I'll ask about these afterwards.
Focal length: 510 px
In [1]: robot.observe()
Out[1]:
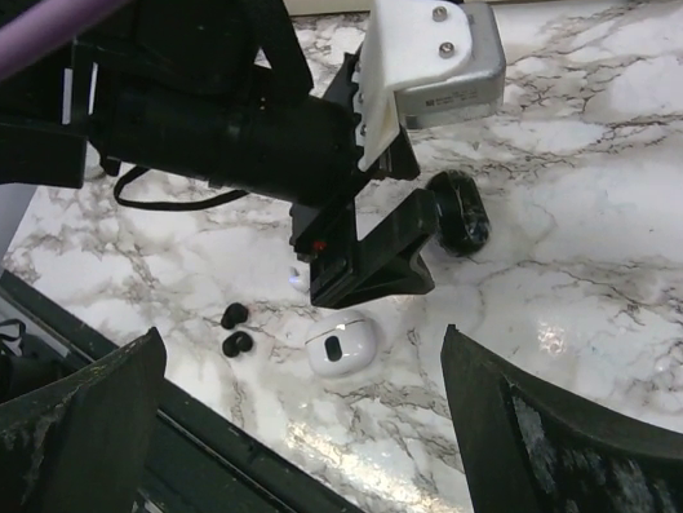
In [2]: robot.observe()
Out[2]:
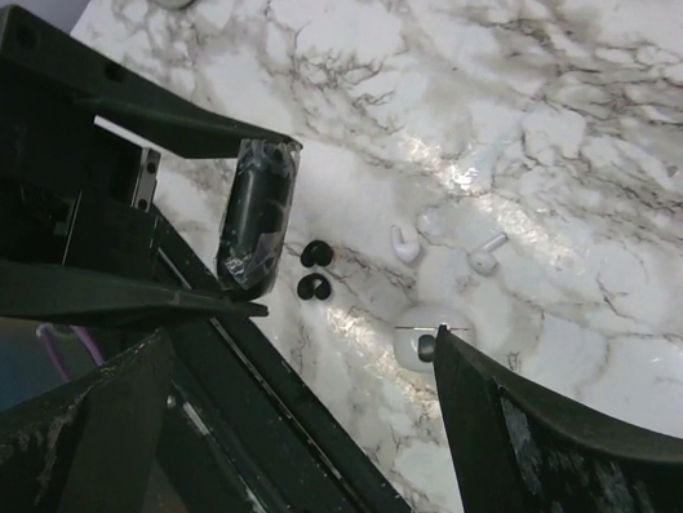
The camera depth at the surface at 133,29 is 0.560 m.
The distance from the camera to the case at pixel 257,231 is 0.196 m.
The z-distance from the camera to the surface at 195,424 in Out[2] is 0.433 m.
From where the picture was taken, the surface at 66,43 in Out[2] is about 0.195 m away.
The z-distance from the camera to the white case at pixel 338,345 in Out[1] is 0.363 m.
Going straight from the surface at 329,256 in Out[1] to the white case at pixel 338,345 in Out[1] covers 0.103 m.
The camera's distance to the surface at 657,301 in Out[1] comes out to 0.298 m.
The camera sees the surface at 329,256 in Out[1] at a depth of 0.282 m.
